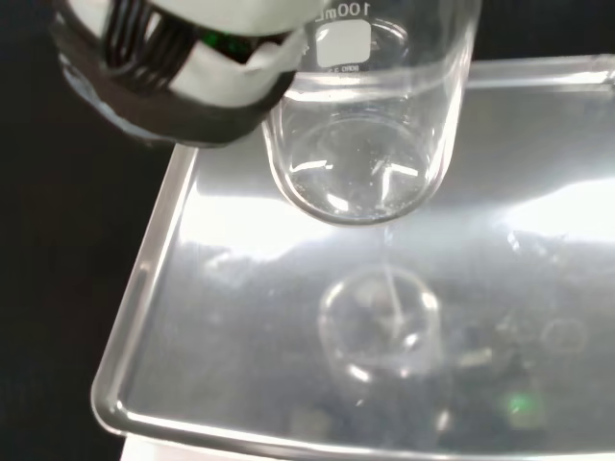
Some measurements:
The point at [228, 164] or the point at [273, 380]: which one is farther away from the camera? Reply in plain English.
The point at [228, 164] sits farther back.
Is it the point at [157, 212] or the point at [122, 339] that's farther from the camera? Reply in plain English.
The point at [157, 212] is the farther one.
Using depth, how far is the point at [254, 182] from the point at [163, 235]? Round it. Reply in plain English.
~0.04 m
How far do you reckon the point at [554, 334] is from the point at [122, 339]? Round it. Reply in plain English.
Just about 0.14 m.
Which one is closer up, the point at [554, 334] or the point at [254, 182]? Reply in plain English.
It's the point at [554, 334].
